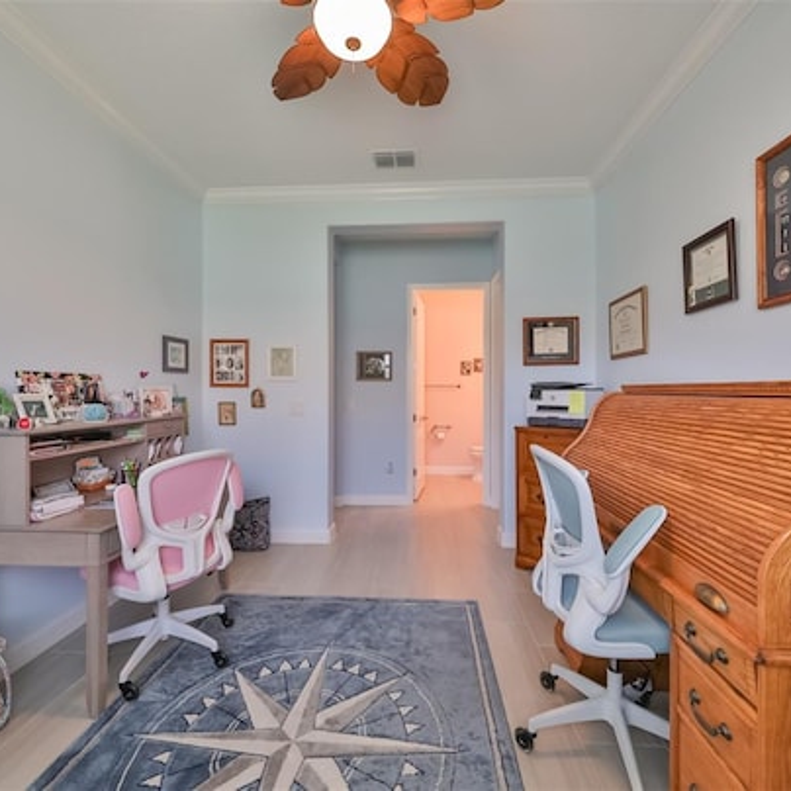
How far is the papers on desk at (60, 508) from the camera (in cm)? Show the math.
Endpoints: (29, 511), (84, 501)
Physical size ~ 23.2 cm
Apparent size = sqrt((84 - 29)**2 + (511 - 501)**2) = 56 px
Focal length ~ 410 px
Distance from the camera = focal length * physical size / apparent size = 410 * 23.2 / 56 = 169.9 cm
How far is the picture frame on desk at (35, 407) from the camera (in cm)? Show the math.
Endpoints: (13, 394), (57, 421)
Physical size ~ 22.5 cm
Apparent size = sqrt((57 - 13)**2 + (421 - 394)**2) = 52 px
Distance from the camera = focal length * physical size / apparent size = 410 * 22.5 / 52 = 177.4 cm
